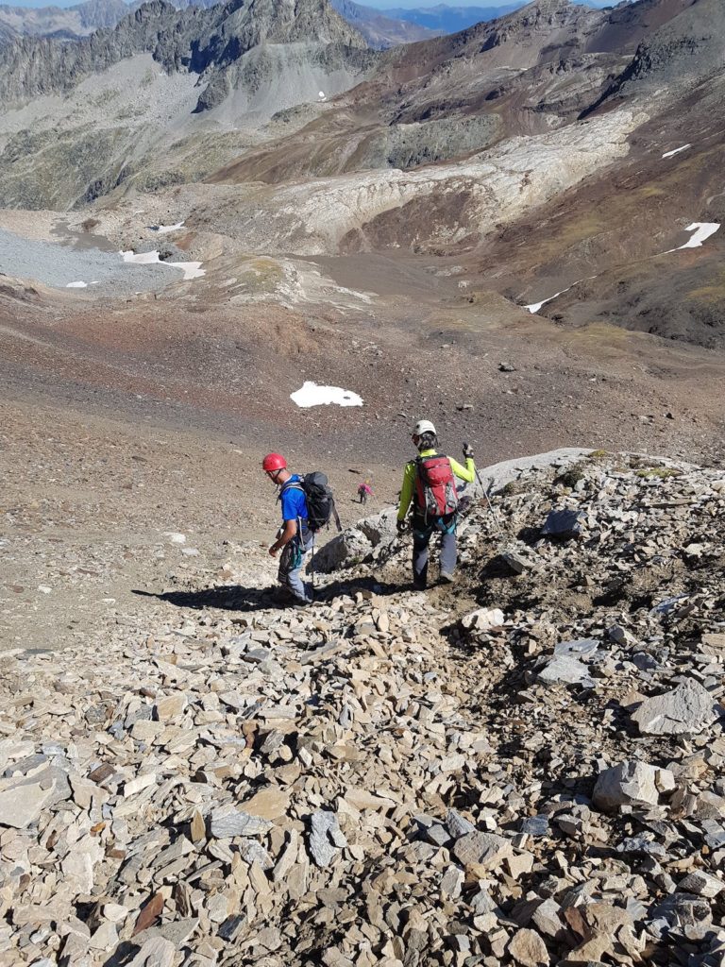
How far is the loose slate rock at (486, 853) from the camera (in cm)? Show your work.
Edge pixels: (453, 844), (511, 854)
Physical size ≈ 36.7 cm
Apparent size = √((511 - 453)² + (854 - 844)²) = 59 px
Focal length ≈ 660 px
Depth = focal length × physical size / apparent size = 660 × 36.7 / 59 = 410.5 cm
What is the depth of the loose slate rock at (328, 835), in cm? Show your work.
Edge pixels: (325, 810), (325, 868)
Physical size ≈ 39.0 cm
Apparent size = 868 - 810 = 58 px
Depth = focal length × physical size / apparent size = 660 × 39.0 / 58 = 443.8 cm
